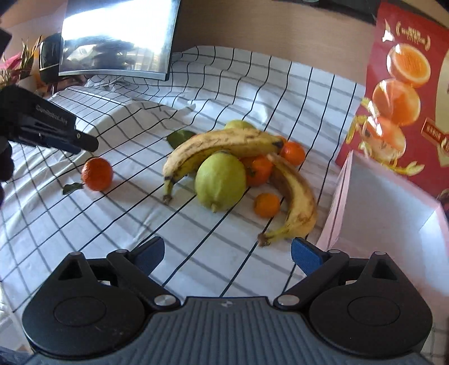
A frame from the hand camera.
If a reach ended at the small orange @ x=97, y=173 instead of the banana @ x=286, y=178, which way must the arm go to fix it, left or right?
right
Suppose the image is mirrored so that its left and right trade places. Is the red snack bag @ x=400, y=126 then on the right or left side?
left
Where, left or right, would the red snack bag @ x=400, y=126 be in a top-bottom flipped copy of the picture?
right
After a horizontal mirror of the image, is the small orange @ x=97, y=173 found to the left or right of the banana?
right
